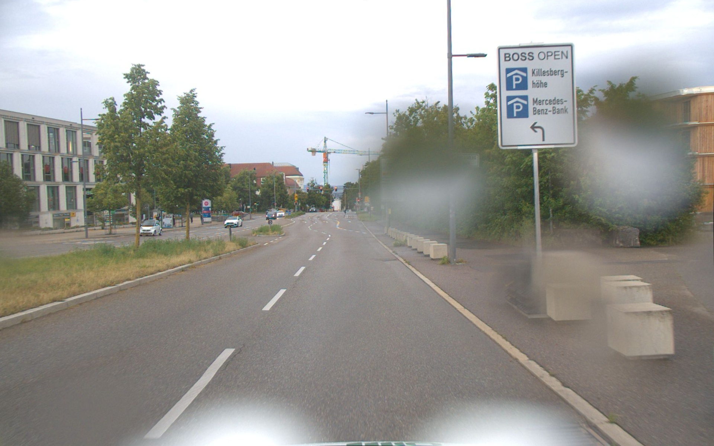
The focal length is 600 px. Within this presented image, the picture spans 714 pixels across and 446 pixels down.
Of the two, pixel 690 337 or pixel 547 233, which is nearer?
pixel 690 337

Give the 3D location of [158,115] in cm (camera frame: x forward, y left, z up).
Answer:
(2216, 755, 366)

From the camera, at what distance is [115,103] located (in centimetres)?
2141

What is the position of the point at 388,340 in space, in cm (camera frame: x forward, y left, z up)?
(776, -33, -149)

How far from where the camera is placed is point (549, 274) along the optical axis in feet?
47.9

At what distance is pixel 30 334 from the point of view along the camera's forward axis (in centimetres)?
797

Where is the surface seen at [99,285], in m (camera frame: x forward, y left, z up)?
(12.09, 5.30, -1.28)

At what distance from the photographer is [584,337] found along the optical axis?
7.55m

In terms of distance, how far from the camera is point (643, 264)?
1600cm

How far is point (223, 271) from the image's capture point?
17241mm

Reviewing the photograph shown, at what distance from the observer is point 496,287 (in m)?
12.8

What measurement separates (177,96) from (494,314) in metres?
23.5

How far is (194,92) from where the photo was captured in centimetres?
2915

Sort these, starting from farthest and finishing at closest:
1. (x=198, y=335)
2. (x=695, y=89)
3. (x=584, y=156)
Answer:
(x=695, y=89) → (x=584, y=156) → (x=198, y=335)

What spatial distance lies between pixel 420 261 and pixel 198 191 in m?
13.6

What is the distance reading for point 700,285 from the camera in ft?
38.3

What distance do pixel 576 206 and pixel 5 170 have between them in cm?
5377

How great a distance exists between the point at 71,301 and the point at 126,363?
4519mm

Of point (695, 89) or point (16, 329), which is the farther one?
point (695, 89)

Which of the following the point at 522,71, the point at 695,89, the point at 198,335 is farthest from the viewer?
the point at 695,89

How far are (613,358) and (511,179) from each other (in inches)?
760

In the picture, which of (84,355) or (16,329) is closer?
(84,355)

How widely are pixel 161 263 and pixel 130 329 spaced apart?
344 inches
